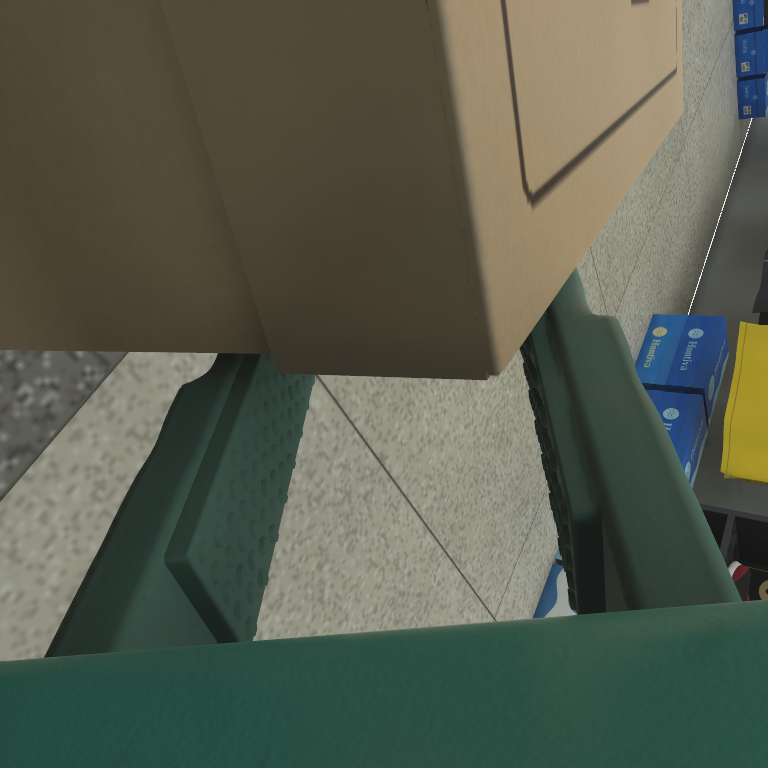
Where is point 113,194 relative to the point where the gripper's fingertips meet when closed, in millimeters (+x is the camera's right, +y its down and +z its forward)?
(-44, -5, -51)

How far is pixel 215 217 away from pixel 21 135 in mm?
36

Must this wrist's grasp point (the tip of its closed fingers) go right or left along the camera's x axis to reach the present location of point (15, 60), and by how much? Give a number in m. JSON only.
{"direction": "left", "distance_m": 0.056}

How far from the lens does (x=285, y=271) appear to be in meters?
0.084

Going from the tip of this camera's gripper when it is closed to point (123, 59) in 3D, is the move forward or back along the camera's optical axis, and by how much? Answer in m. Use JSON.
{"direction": "back", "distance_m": 0.063}

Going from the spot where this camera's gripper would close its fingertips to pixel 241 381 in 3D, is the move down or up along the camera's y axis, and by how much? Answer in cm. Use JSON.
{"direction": "down", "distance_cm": 2.2}

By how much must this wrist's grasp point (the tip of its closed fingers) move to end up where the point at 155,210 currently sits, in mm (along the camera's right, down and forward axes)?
(-37, -2, -53)

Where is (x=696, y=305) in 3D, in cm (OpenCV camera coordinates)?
(134.3, -33.7, 278.7)

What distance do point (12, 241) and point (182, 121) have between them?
0.157ft

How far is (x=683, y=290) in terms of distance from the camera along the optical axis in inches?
104.93

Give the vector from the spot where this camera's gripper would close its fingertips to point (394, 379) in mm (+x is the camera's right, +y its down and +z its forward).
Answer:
(13, 15, 971)

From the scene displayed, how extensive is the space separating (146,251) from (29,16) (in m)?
0.033

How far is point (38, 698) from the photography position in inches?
2.03

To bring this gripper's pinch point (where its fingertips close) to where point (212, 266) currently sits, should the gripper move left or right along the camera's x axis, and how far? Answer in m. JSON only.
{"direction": "left", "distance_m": 0.029}

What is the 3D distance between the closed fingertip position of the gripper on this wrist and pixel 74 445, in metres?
0.630

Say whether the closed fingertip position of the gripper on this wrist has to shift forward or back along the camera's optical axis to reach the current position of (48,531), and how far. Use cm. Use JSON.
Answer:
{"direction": "forward", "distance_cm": 51.8}

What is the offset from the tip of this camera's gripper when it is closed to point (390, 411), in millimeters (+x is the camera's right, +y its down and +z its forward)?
(6, 70, 972)

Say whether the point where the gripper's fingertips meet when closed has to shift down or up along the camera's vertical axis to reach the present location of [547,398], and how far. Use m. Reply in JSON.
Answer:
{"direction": "down", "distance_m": 0.024}

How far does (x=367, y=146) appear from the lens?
7.0 centimetres

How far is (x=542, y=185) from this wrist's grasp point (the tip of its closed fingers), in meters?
0.059
